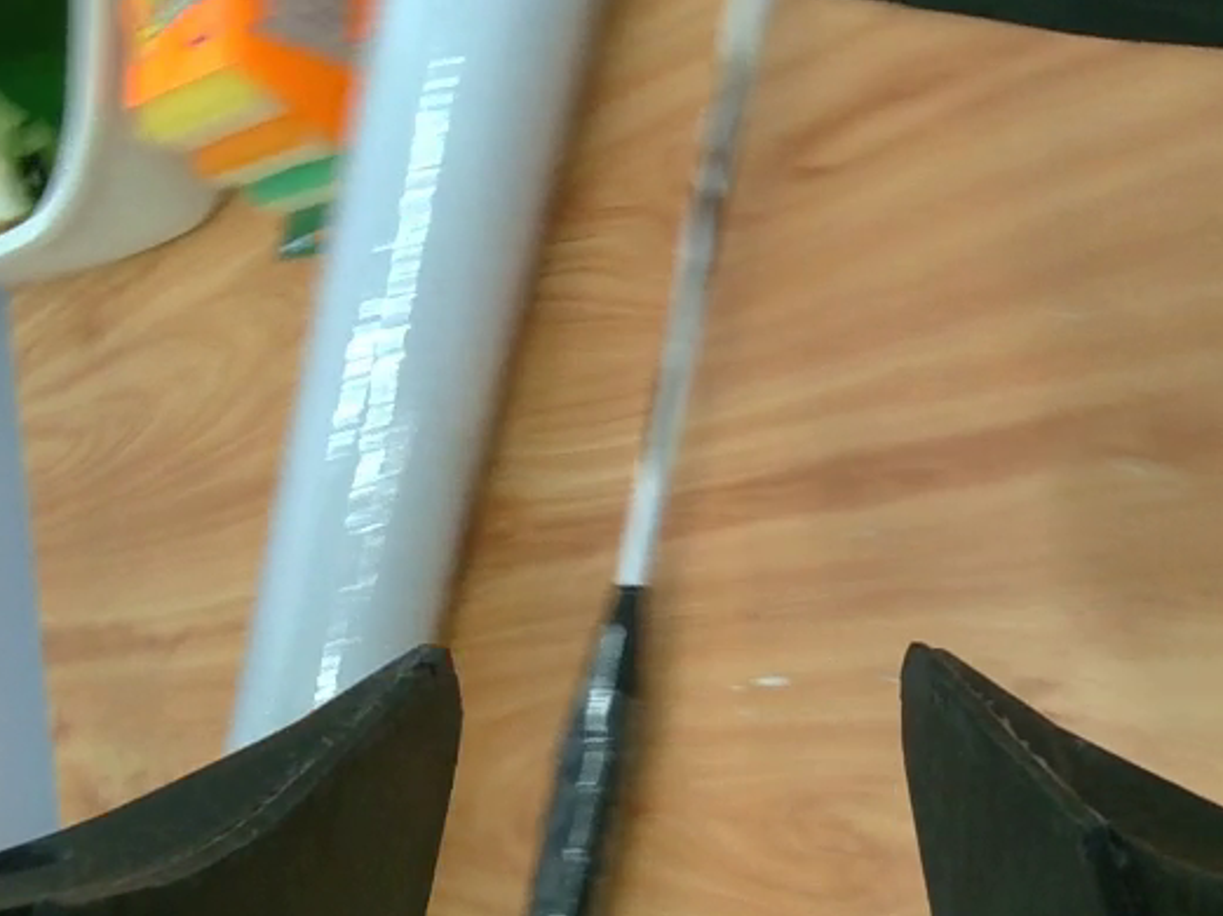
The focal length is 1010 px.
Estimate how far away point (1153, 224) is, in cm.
23.2
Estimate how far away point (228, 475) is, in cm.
47.4
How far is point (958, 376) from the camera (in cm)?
26.1
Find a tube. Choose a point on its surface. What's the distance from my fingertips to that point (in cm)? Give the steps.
Where the fingertips would meet: at (639, 671), depth ≈ 14.9 cm
Tube: at (473, 73), depth ≈ 29.3 cm
Ahead = object depth - fingertip depth = 29.3 - 14.9 = 14.4 cm
Right of the fingertips ≈ -5.5 cm
Down from the fingertips ≈ -15.7 cm
Straight-line distance = √(ahead² + right² + down²) = √(14.4² + (-5.5)² + (-15.7)²) = 22.0 cm
